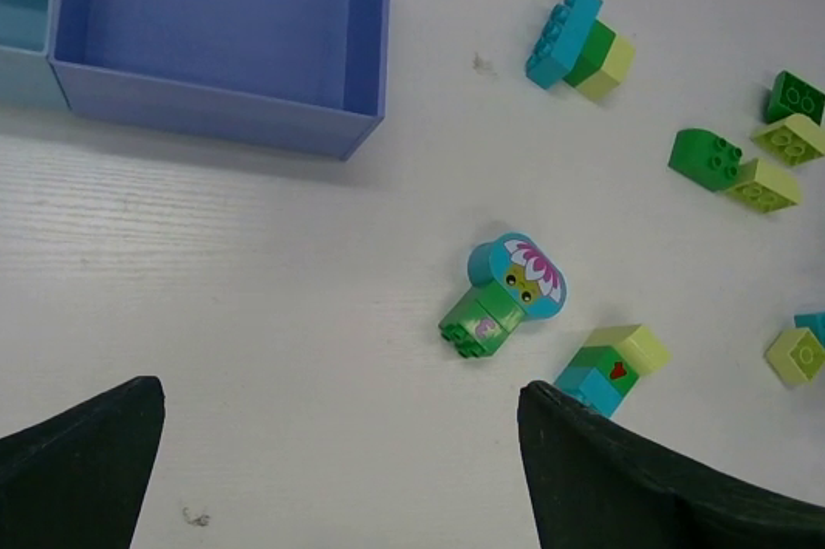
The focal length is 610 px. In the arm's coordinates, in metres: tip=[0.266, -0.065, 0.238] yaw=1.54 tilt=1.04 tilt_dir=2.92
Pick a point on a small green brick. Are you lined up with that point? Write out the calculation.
Small green brick: pixel (599, 42)
Where the gripper would land, going straight down: (236, 397)
Offset right in the image ≈ 0.237 m
Offset up in the image ≈ 0.247 m
Image right, in the arm's axes = (cos(yaw), sin(yaw)) = (cos(1.54), sin(1.54)) = (0.031, 1.000)
Image up, in the arm's axes = (-sin(yaw), cos(yaw)) = (-1.000, 0.031)
Move = offset right × image right + offset up × image up = 0.237 × (0.031, 1.000) + 0.247 × (-1.000, 0.031) = (-0.240, 0.245) m
Target = tip + move = (0.266, -0.065) + (-0.240, 0.245) = (0.026, 0.180) m
Distance to move = √((-0.240)² + 0.245²) = 0.343 m
Lined up (within 0.02 m)? 0.343 ≥ 0.02, so no
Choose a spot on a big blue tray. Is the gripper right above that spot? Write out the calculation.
Big blue tray: pixel (242, 42)
Where the gripper would land, going straight down: (236, 397)
Offset right in the image ≈ -0.005 m
Offset up in the image ≈ 0.220 m
Image right, in the arm's axes = (cos(yaw), sin(yaw)) = (cos(1.54), sin(1.54)) = (0.031, 1.000)
Image up, in the arm's axes = (-sin(yaw), cos(yaw)) = (-1.000, 0.031)
Move = offset right × image right + offset up × image up = -0.005 × (0.031, 1.000) + 0.220 × (-1.000, 0.031) = (-0.220, 0.002) m
Target = tip + move = (0.266, -0.065) + (-0.220, 0.002) = (0.046, -0.063) m
Distance to move = √((-0.220)² + 0.002²) = 0.220 m
Lined up (within 0.02 m)? 0.220 ≥ 0.02, so no
